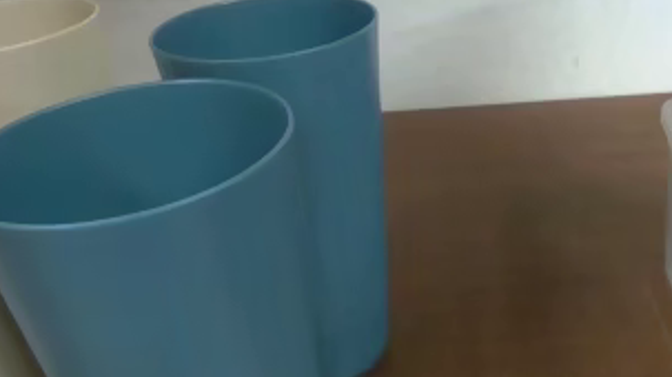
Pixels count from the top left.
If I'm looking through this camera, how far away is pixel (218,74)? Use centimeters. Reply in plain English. Along the camera's viewing axis, pixel (218,74) is 27.4 centimeters out.
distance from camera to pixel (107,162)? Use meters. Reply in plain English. In this image, the depth of pixel (107,162) is roughly 0.263 meters.
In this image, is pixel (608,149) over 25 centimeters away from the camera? yes
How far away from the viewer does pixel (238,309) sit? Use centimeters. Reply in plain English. The estimated depth of pixel (238,309) from the camera is 19.7 centimeters.
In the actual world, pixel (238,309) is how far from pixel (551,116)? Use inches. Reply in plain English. As the crow flies, pixel (238,309) to pixel (551,116) is 17.5 inches.
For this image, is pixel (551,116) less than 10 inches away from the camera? no
